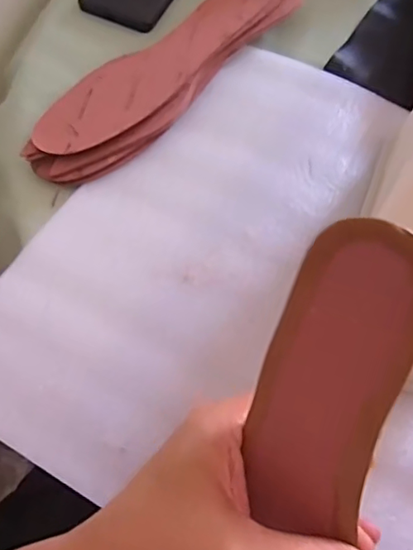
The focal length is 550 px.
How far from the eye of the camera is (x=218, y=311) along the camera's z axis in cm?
36.6

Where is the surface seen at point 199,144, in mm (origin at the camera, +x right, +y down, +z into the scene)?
(-5, -102, 430)

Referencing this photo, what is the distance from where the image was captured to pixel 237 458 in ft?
0.80

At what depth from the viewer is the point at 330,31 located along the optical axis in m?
0.50

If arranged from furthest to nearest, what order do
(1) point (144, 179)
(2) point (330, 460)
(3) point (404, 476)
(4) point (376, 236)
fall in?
(1) point (144, 179)
(3) point (404, 476)
(2) point (330, 460)
(4) point (376, 236)

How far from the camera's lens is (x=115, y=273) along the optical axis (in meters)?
0.38

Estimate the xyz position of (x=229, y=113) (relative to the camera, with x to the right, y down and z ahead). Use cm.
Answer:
(1.9, -13.0, 44.5)

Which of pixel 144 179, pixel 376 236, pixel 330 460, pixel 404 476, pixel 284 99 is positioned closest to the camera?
pixel 376 236

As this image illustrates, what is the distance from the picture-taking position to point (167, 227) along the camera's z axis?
1.292 ft

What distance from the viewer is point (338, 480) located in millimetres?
235

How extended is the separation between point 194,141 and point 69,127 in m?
0.10

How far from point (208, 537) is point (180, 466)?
0.03 m

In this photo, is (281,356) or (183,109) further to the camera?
(183,109)

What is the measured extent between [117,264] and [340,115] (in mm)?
221

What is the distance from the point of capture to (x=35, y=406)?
340 mm

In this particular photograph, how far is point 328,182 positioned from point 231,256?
3.93 inches

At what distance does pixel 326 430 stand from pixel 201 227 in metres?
0.20

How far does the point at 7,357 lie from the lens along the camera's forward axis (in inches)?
13.80

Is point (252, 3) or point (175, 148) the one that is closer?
point (175, 148)

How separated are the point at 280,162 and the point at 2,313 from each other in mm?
231

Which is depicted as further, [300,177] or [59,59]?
[59,59]

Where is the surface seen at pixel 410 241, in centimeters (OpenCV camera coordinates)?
(7.7, -1.3, 20.9)

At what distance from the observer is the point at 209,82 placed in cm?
45.6
